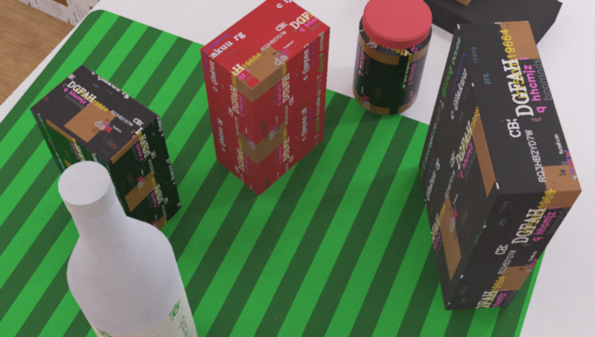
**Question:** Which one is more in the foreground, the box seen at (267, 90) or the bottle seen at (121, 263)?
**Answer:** the bottle

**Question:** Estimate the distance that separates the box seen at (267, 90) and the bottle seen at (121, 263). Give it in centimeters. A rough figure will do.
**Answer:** 23 cm

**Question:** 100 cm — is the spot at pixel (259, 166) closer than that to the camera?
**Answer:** yep

